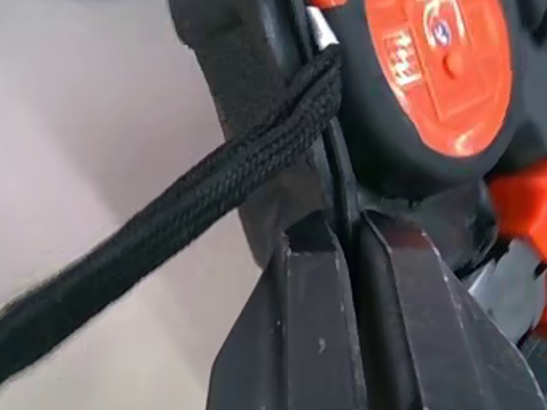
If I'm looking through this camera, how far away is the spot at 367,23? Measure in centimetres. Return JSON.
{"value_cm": 10}
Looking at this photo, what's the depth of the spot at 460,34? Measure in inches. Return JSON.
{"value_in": 5}
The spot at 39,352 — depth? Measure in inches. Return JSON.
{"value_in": 3}
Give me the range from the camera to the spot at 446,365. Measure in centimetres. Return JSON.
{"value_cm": 6}
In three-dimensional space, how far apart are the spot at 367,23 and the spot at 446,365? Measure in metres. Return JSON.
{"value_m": 0.06}
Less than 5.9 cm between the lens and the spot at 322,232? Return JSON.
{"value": false}
